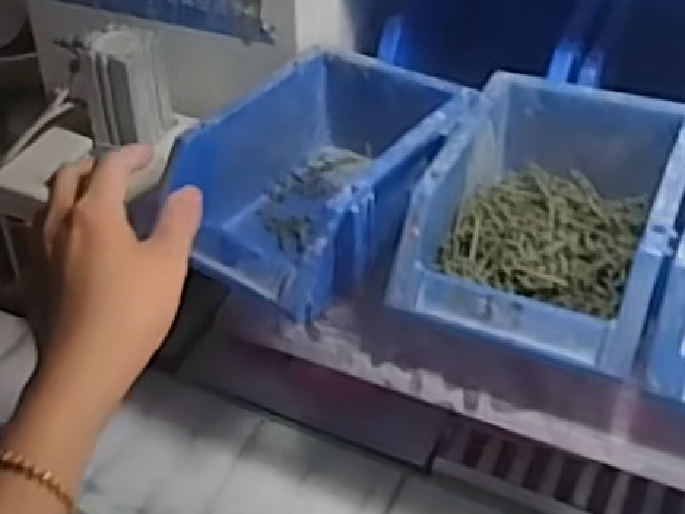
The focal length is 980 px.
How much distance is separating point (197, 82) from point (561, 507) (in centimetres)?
36.3

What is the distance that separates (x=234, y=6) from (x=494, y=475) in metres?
0.337

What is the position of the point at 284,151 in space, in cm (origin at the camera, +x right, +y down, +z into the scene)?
(-3.9, -7.0, 64.4)

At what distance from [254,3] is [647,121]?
252 millimetres

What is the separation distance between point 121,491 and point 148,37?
0.296m

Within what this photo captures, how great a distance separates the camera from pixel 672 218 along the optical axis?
19.74 inches

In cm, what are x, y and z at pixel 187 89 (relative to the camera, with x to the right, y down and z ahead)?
(-11.1, -12.1, 69.6)

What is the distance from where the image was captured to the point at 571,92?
0.588 m

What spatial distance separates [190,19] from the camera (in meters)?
0.674

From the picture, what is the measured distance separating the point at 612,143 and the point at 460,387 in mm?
180

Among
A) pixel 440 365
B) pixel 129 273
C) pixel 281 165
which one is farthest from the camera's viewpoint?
pixel 281 165

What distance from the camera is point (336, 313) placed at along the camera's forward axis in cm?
55.9

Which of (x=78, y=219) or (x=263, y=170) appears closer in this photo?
(x=78, y=219)

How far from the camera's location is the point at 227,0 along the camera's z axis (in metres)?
0.646

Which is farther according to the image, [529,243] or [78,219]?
[529,243]

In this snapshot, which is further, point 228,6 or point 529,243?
point 228,6

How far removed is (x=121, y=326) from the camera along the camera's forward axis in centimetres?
44.1

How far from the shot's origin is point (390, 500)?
59.0cm

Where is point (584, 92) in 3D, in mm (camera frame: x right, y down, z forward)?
(138, -96, 587)

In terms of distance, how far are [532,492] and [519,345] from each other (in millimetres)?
137

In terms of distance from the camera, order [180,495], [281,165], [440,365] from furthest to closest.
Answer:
[281,165]
[180,495]
[440,365]

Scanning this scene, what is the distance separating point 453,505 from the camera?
0.588m

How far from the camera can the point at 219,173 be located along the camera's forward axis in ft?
1.966
